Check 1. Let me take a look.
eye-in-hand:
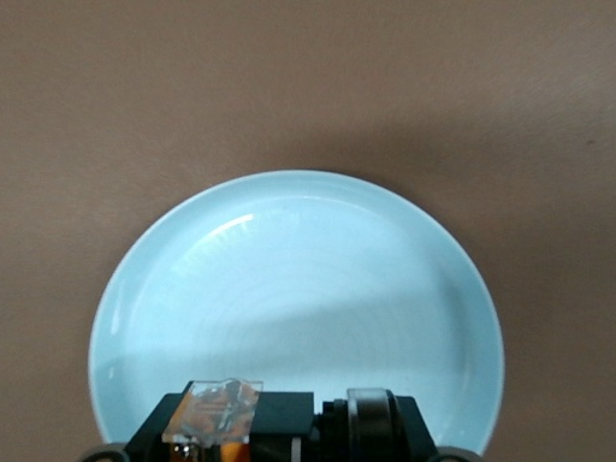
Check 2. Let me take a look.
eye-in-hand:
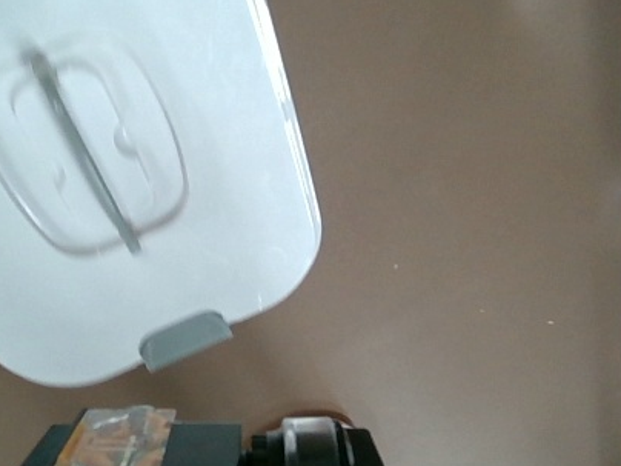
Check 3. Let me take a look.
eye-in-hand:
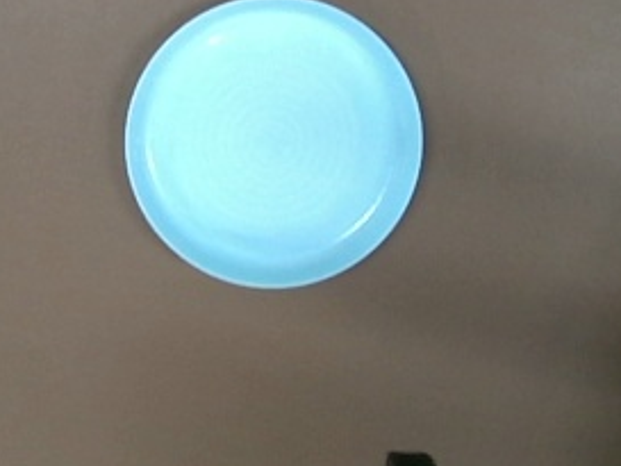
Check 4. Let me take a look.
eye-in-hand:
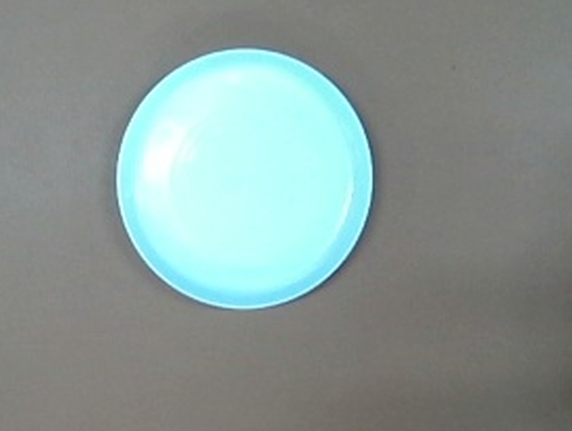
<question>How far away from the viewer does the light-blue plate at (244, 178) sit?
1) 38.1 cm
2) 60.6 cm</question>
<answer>2</answer>
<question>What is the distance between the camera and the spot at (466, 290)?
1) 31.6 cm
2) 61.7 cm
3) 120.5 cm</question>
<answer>2</answer>
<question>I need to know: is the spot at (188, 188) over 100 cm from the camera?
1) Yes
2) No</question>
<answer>2</answer>
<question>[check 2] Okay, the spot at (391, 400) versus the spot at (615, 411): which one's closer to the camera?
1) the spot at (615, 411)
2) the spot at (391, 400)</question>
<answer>2</answer>
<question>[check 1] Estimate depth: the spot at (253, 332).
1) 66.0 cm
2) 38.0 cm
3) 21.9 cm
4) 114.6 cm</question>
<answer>3</answer>
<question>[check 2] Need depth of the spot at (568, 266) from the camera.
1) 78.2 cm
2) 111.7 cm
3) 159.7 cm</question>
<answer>1</answer>
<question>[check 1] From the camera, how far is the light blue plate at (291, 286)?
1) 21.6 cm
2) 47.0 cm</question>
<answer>1</answer>
